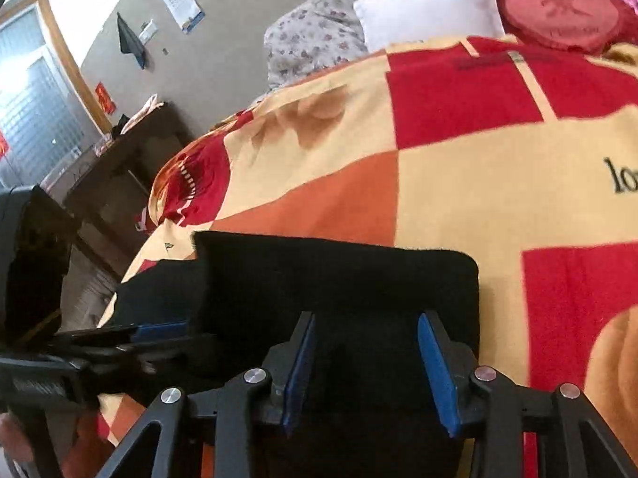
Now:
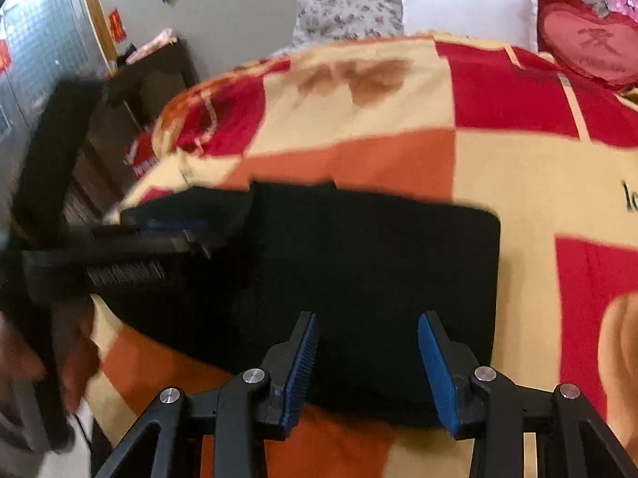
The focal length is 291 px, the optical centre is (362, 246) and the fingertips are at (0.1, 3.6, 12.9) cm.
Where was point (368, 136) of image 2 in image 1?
[315, 178]
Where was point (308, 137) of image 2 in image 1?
[264, 191]
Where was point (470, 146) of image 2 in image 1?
[415, 164]
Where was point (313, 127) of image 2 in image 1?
[267, 180]
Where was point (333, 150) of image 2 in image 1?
[285, 200]
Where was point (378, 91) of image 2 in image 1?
[321, 127]
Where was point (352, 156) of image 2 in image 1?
[302, 202]
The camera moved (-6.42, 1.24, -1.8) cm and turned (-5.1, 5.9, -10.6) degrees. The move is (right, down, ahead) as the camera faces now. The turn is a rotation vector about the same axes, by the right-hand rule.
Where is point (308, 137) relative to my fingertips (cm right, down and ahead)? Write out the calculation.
Match in image 1: (264, 191)
Lens distortion: small
Without the rotation = (264, 191) rotated by (5.1, -5.9, 10.6) degrees = (242, 140)
Parallax in x = 242 - 308 = -66 px
Pixels from centre = 242 - 362 = -120 px
Depth = (focal length * move right - pixels from centre * move ahead) / parallax = (291 * (-6.42) - (-120) * (-1.8)) / (-66) = (-1868.22 - 216) / (-66) = -2084.22 / (-66) = 31.6 cm
Right of the camera ≈ -6.2 cm
Down from the camera ≈ -12.6 cm
From the fingertips = (right, down, depth) - fingertips = (-6.2, -12.6, 31.6) - (0.1, 3.6, 12.9) = (-6.3, -16.2, 18.7) cm
Between the fingers? no
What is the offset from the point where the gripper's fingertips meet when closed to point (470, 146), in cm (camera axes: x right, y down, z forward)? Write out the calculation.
Match in image 1: (415, 164)
Lens distortion: too large to triangulate
Estimated depth ≈ 23.3 cm
Right of the camera ≈ 9.6 cm
Down from the camera ≈ -8.8 cm
From the fingertips = (right, down, depth) - fingertips = (9.6, -8.8, 23.3) - (0.1, 3.6, 12.9) = (9.5, -12.4, 10.4) cm
Between the fingers? no
